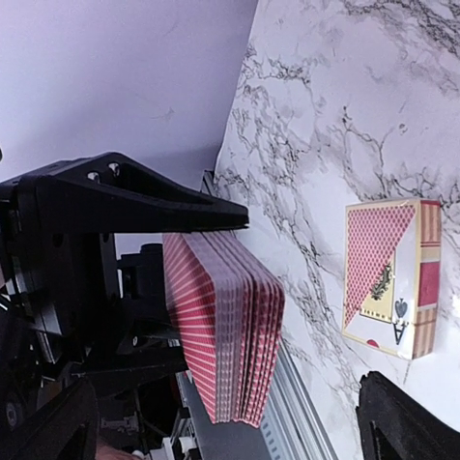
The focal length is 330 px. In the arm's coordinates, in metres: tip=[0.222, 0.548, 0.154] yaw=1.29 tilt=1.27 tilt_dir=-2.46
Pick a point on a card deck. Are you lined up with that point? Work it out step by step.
Card deck: pixel (224, 329)
Where the gripper would land if lowered vertically: (252, 394)
Offset right in the picture ≈ 0.005 m, after correcting for the viewing angle (in raw pixels, the point is left of the landing spot)
Offset up in the picture ≈ 0.023 m
Picture right, in the arm's axes = (cos(yaw), sin(yaw)) = (cos(1.29), sin(1.29)) = (0.277, 0.961)
Picture up, in the arm's axes = (-sin(yaw), cos(yaw)) = (-0.961, 0.277)
Move = offset right * picture right + offset up * picture up = 0.005 * (0.277, 0.961) + 0.023 * (-0.961, 0.277) = (-0.021, 0.011) m
Goal = tip + move = (0.222, 0.548) + (-0.021, 0.011) = (0.201, 0.559) m
Distance to move = sqrt((-0.021)^2 + 0.011^2) = 0.024 m
Lined up (within 0.02 m)? 0.024 >= 0.02, so no
